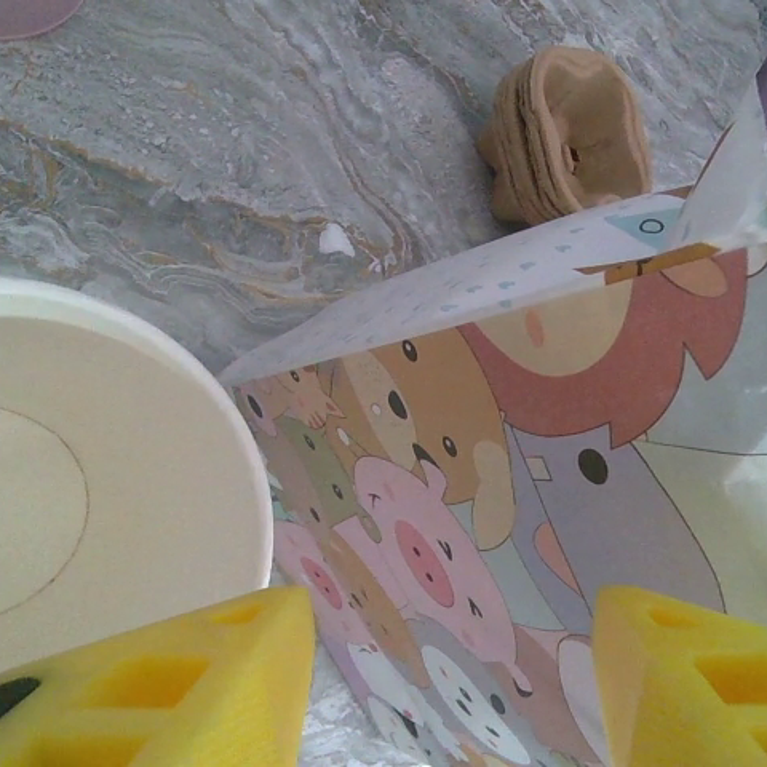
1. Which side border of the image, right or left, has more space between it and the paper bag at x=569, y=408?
left
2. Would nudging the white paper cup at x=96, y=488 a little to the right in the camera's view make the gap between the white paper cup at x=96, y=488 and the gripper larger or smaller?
smaller
